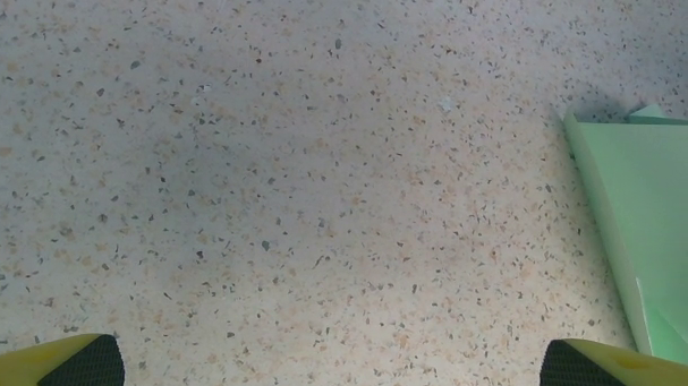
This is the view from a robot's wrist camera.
Is the fingertip distance to the paper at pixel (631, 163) shorter than 10 cm? Return a boolean.

False

